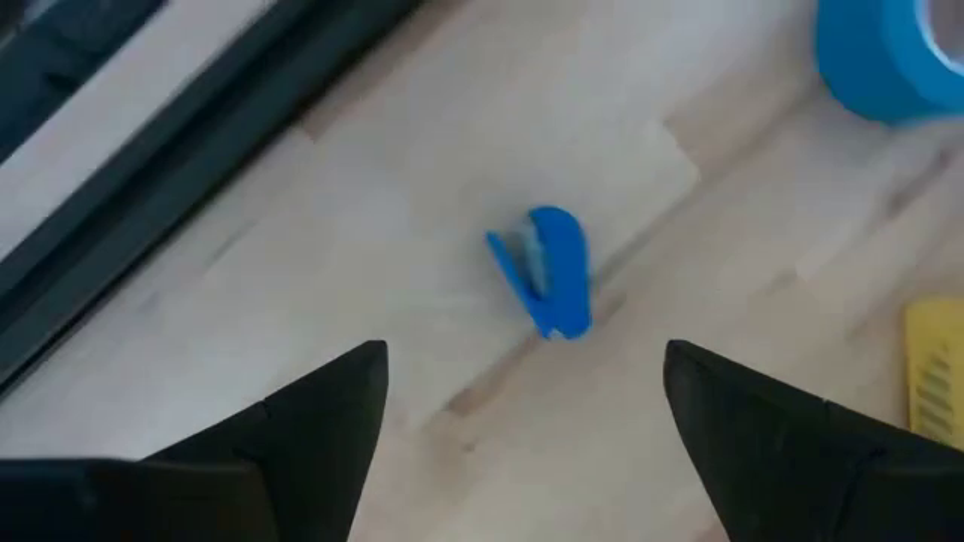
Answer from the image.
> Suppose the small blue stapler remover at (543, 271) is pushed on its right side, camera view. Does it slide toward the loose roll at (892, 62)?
no
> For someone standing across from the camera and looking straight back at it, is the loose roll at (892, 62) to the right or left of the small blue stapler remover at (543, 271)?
left
